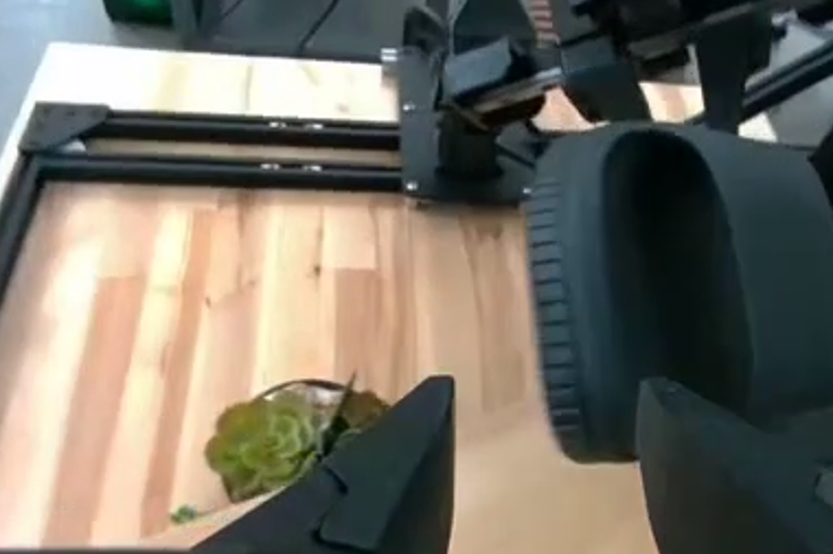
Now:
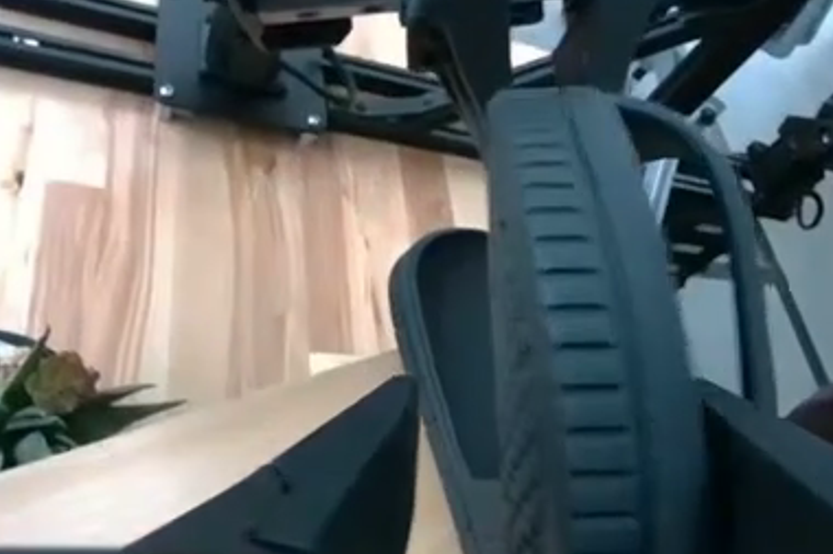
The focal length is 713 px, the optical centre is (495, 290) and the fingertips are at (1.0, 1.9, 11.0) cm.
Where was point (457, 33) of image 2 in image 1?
[600, 95]
